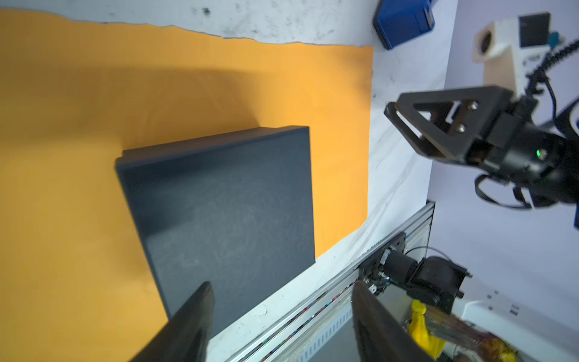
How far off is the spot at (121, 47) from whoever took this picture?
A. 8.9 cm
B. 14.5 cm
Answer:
B
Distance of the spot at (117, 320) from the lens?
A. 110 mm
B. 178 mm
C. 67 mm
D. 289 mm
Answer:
B
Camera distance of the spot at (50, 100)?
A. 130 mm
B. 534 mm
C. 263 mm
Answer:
A
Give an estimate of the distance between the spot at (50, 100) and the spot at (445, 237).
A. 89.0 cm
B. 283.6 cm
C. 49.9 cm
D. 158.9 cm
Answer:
A
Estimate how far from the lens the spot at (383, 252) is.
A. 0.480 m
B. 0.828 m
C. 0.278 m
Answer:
A
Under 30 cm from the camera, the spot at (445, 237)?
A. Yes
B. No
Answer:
B
